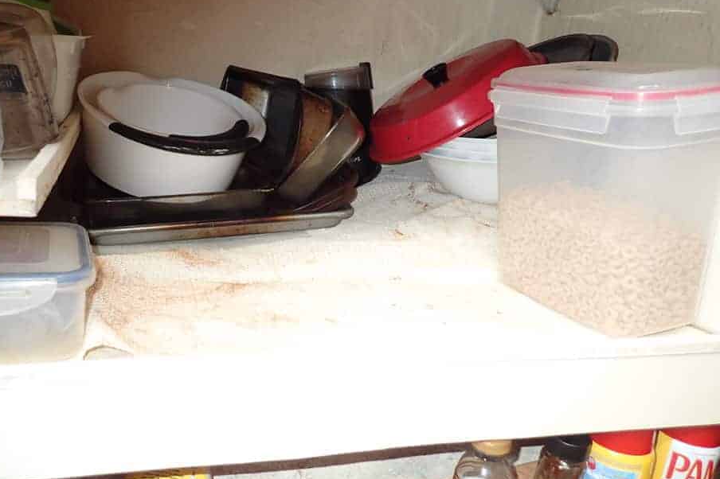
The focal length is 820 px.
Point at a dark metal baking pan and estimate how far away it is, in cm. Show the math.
Location: (215, 228)
Edges: (90, 237), (353, 214)
Apparent span = √((353 − 90)² + (237 − 214)²) = 264 px
Real span ≈ 32.3 cm
Distance from the camera = focal length × real span ÷ apparent span = 820 × 32.3 ÷ 264 = 100.3 cm
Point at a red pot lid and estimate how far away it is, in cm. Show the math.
Location: (444, 103)
Edges: (370, 152), (524, 45)
Apparent span = √((524 − 370)² + (152 − 45)²) = 188 px
Real span ≈ 25.4 cm
Distance from the camera = focal length × real span ÷ apparent span = 820 × 25.4 ÷ 188 = 110.8 cm
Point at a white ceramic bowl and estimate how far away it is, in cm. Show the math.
Location: (160, 120)
Edges: (83, 122), (260, 140)
Apparent span = √((260 − 83)² + (140 − 122)²) = 178 px
Real span ≈ 22.5 cm
Distance from the camera = focal length × real span ÷ apparent span = 820 × 22.5 ÷ 178 = 103.7 cm
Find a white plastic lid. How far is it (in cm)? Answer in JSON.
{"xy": [1, 253], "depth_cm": 77.0}
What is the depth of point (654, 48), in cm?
118.1
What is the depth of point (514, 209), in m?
0.91
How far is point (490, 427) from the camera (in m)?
0.80
